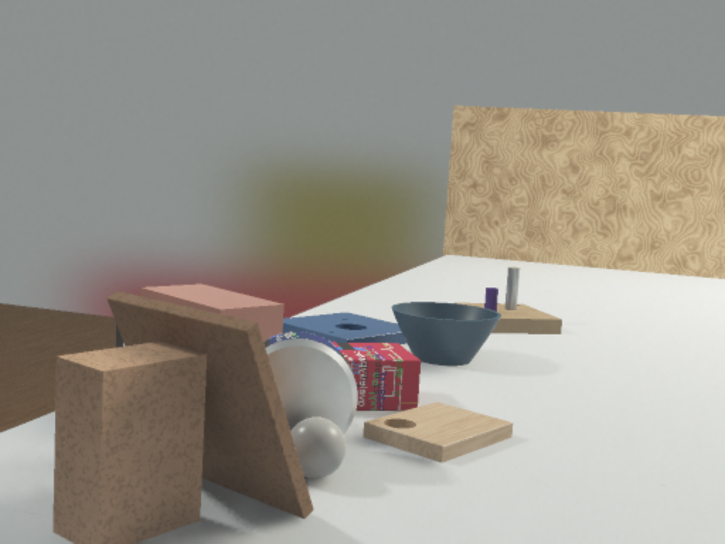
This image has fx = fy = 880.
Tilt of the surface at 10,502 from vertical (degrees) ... 90
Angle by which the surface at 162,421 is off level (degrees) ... 90
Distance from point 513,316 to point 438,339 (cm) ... 28
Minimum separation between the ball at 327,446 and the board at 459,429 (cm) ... 7
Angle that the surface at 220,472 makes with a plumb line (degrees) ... 25
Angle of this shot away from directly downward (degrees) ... 83
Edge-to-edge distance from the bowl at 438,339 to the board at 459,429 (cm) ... 17
